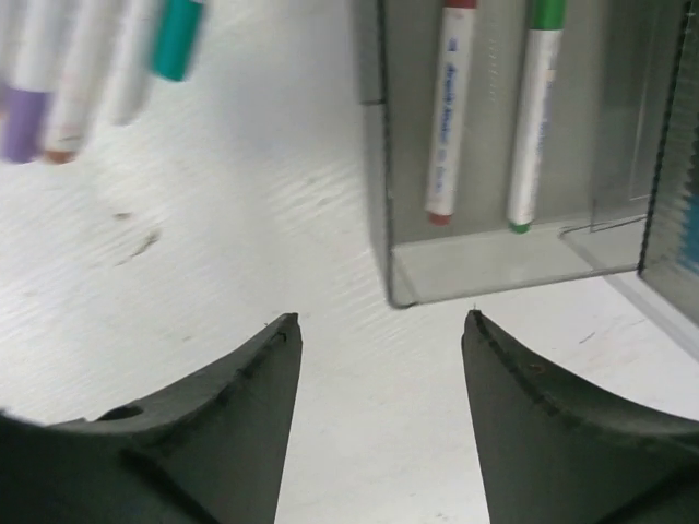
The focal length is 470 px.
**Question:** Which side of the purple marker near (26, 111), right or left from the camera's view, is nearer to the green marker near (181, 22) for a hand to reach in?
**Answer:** Right

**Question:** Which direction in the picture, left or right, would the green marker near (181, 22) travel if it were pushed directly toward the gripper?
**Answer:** Right

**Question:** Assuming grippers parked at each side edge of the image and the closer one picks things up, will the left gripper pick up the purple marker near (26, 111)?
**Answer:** Yes

